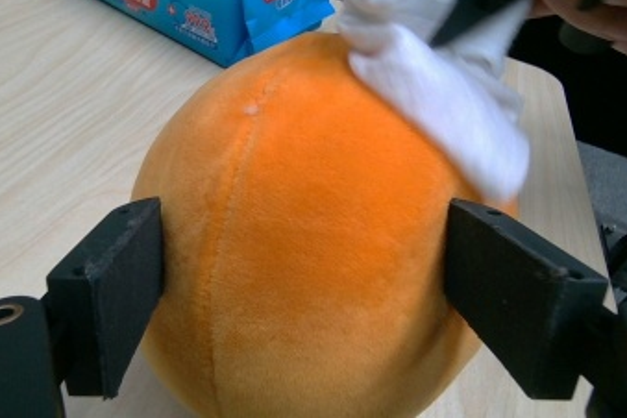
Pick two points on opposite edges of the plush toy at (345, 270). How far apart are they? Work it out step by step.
Physical size ≈ 9.2 cm
Edges: (177, 113), (455, 373)
Size in pixels = √((455 - 177)² + (373 - 113)²) = 381 px
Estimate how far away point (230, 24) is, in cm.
25.9
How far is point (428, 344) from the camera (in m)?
0.086
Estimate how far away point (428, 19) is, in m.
0.099
